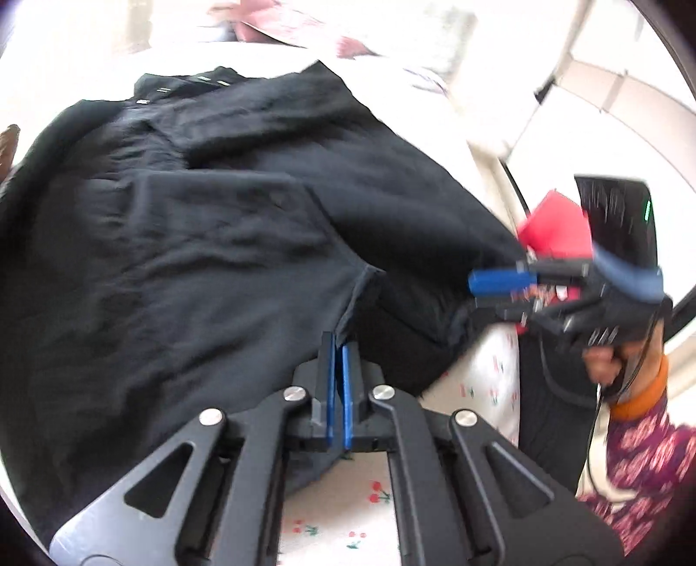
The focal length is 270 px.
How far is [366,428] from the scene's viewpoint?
65 mm

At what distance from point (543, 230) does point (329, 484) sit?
65.6 centimetres

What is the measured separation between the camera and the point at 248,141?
11.63 inches

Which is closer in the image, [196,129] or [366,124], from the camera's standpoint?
[196,129]

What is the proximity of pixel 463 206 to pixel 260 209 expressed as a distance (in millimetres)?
277

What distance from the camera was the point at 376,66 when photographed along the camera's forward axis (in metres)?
0.943

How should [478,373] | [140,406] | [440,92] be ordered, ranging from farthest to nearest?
[440,92], [478,373], [140,406]

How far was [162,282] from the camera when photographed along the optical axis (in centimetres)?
17.0

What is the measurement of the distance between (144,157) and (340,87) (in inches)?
14.04

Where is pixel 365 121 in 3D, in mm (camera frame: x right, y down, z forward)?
(46, -283, 426)

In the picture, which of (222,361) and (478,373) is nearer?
(222,361)

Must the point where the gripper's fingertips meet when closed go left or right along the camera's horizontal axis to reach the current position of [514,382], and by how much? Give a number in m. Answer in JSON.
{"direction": "right", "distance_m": 0.191}

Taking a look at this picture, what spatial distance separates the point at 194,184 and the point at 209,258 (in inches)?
2.88

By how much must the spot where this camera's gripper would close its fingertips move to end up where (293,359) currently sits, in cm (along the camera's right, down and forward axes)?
(-2.9, 1.8, 3.4)

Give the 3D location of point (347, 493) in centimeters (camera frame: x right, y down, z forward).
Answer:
(0.5, 14.4, 13.6)

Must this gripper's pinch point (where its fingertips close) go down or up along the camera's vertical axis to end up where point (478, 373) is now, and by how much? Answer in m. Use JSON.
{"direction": "down", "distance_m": 0.061}

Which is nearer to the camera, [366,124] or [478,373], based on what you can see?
[478,373]

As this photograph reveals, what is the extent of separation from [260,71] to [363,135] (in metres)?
0.570

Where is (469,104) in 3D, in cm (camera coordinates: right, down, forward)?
(88.6, -118.3, 140.0)

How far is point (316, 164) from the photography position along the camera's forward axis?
324mm

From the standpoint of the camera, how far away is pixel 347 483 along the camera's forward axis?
0.141m

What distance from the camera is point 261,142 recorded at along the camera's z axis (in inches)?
12.10

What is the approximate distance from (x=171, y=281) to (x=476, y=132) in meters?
2.049

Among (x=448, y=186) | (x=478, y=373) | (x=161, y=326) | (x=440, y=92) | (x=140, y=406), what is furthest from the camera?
(x=440, y=92)

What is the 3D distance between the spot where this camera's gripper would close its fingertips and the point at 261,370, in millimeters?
60

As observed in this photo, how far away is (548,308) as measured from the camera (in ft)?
0.492

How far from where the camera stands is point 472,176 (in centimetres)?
49.7
